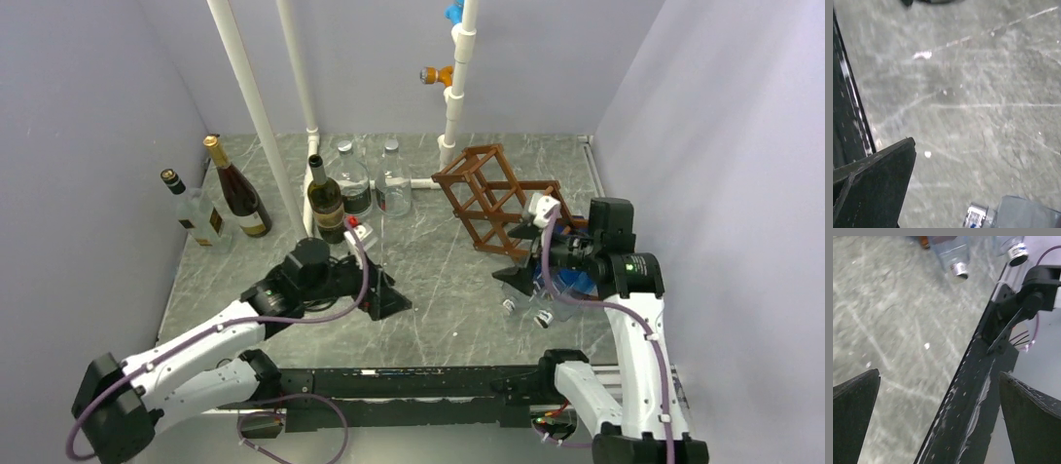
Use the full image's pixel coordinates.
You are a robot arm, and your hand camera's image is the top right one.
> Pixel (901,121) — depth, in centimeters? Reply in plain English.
The distance from the camera to pixel (901,121) is 43.0 cm.
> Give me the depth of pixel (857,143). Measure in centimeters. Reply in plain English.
The camera sees pixel (857,143) at a depth of 42.8 cm.
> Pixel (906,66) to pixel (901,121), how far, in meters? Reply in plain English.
The Euclidean distance from pixel (906,66) to pixel (901,121) measures 0.099 m.
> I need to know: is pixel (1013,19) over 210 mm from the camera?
yes
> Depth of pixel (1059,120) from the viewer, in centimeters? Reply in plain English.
The range from the camera to pixel (1059,120) is 39.2 cm.
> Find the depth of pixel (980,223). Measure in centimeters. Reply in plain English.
The depth of pixel (980,223) is 28.5 cm.
